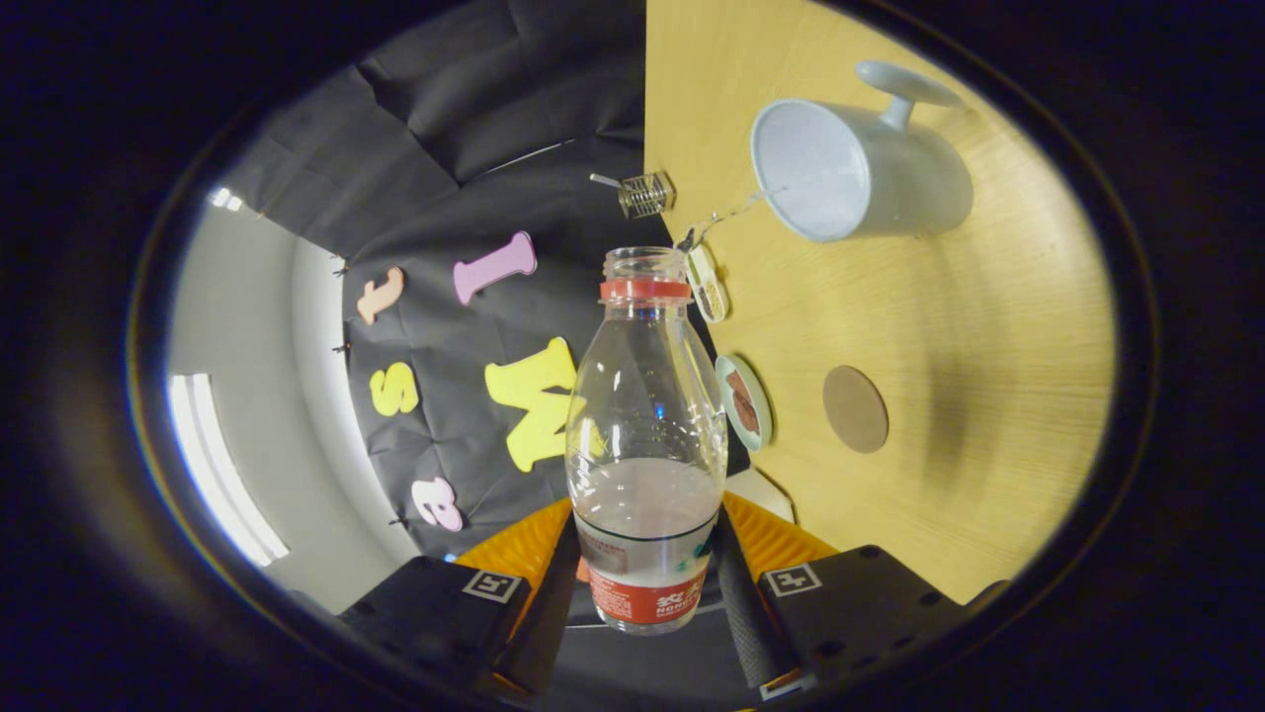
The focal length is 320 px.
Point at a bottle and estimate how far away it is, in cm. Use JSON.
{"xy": [647, 436], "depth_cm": 9.8}
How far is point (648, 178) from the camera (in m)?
0.559
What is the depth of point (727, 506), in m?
0.120
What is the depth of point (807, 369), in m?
0.406
